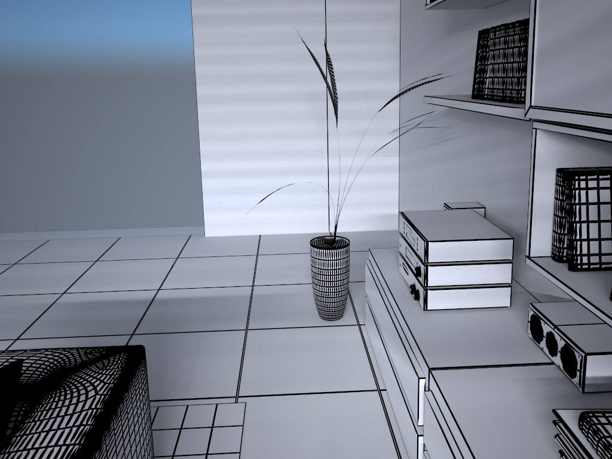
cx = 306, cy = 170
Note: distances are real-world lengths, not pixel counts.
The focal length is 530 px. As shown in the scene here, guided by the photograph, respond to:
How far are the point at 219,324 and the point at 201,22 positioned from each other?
2.44 metres

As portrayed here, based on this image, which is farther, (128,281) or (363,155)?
(363,155)

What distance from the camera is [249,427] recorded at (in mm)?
2030

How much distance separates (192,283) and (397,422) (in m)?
1.87

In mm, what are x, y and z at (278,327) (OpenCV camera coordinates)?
(-150, 842, 2837)

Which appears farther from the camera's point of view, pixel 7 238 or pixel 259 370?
pixel 7 238

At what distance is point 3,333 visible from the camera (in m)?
2.85

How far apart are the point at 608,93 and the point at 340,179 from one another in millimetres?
3412

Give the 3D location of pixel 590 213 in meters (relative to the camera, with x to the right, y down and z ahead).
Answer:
(0.74, 0.11, 1.37)

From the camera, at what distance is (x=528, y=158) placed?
2090 mm

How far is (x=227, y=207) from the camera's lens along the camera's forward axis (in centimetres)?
446

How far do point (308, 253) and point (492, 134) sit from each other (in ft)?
6.39

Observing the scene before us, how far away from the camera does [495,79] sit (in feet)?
6.04

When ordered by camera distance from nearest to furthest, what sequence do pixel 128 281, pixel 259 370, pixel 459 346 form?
pixel 459 346 → pixel 259 370 → pixel 128 281

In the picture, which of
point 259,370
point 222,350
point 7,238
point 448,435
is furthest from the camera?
point 7,238

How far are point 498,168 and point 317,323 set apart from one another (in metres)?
1.26

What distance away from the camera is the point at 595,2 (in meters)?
1.11

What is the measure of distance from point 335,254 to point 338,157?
5.78ft

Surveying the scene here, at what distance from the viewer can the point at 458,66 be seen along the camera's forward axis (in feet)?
9.47

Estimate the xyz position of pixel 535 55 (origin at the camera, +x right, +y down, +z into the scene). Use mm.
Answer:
(600, -303, 1380)

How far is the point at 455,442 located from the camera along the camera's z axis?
1334 mm

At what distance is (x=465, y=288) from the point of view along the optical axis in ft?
6.37

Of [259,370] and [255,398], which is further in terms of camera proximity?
[259,370]
